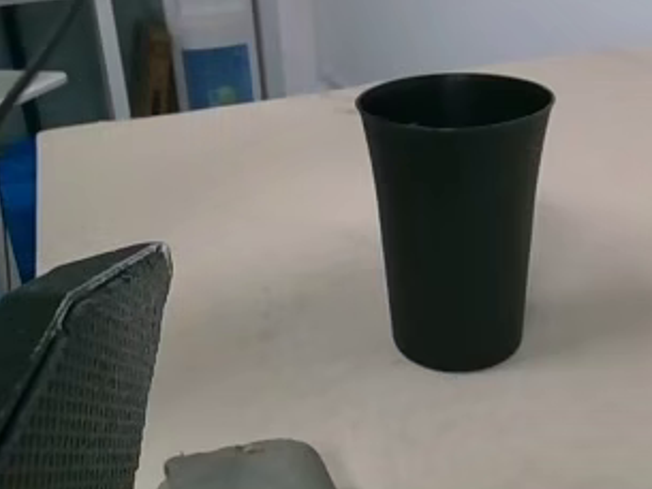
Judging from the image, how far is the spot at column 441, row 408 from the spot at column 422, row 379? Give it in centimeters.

~2.3 centimeters

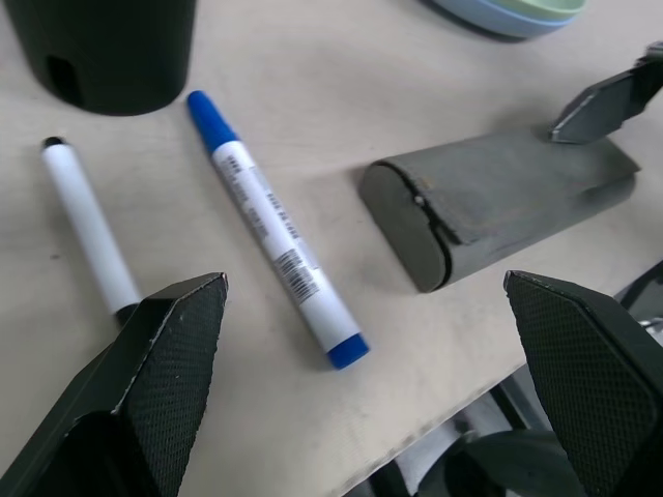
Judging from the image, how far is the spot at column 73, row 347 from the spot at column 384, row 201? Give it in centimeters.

~12.0 centimeters

